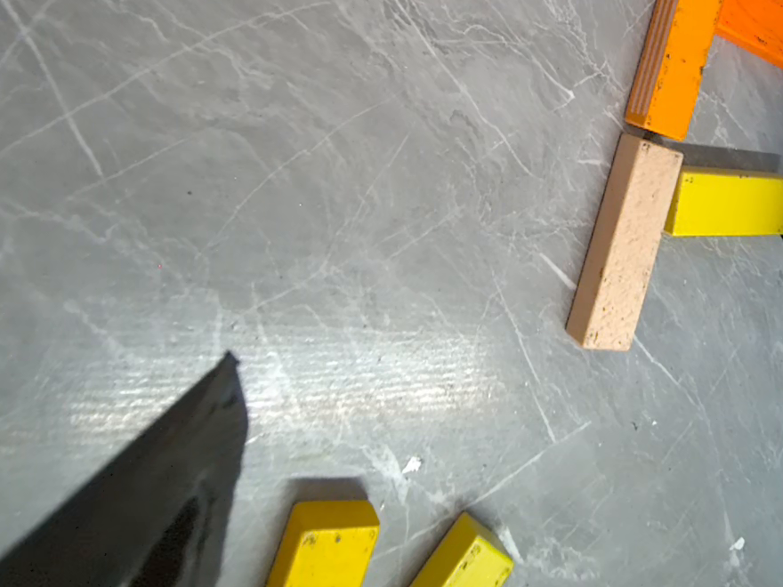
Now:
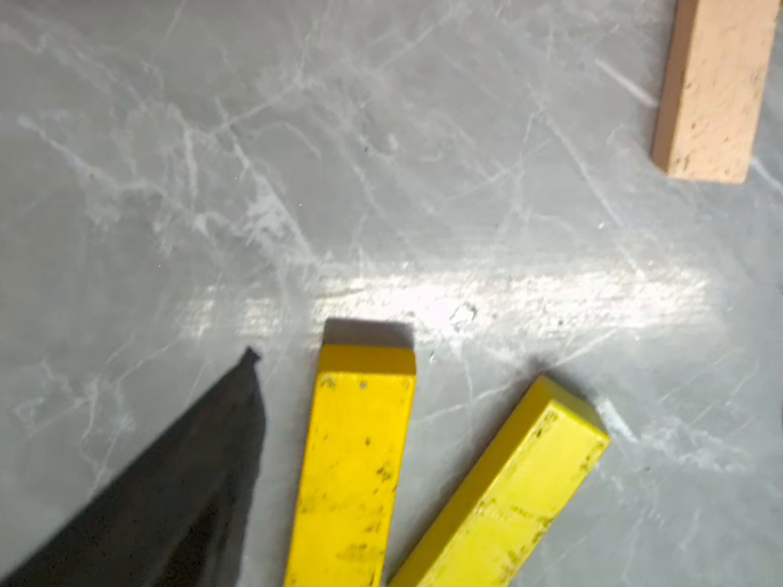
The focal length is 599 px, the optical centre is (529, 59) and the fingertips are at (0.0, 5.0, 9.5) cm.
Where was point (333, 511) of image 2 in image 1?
out of view
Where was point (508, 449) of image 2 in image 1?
[438, 582]
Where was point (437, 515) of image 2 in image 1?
out of view
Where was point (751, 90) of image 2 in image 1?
[641, 283]
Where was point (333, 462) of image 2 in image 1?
out of view
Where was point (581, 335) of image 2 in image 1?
[497, 475]
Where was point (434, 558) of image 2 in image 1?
out of view
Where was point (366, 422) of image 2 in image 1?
[333, 573]
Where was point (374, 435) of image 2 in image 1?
[337, 585]
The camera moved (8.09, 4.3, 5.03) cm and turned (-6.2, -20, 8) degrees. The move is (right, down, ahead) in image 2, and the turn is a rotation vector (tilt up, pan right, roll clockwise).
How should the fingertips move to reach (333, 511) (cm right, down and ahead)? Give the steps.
Match in image 1: out of view, so can't triangulate
Estimated depth ≈ 18.6 cm
Right of the camera ≈ -6.1 cm
Down from the camera ≈ 13.2 cm
Offset = (right, down, depth) − fingertips = (-6.1, 13.2, 18.6) − (0.0, 5.0, 9.5) = (-6.1, 8.2, 9.1) cm
Between the fingers? no
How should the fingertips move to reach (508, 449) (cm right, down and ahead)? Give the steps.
Match in image 1: (438, 582)
Lens distortion: small
Without the rotation = (438, 582) rotated by (6.2, 20, -8) degrees = (714, 482)
Shift in x = 714 − 508 = 206 px
Pixels from centre = 714 − 529 = 185 px
Depth = (focal length × move right − pixels from centre × move ahead) ÷ shift = (599 × 8.09 − 185 × 5.03) ÷ 206 = (4845.91 − 930.55) ÷ 206 = 3915.36 ÷ 206 = 19.0 cm
Right of the camera ≈ -0.7 cm
Down from the camera ≈ 11.6 cm
Offset = (right, down, depth) − fingertips = (-0.7, 11.6, 19.0) − (0.0, 5.0, 9.5) = (-0.7, 6.6, 9.5) cm
Between the fingers? no
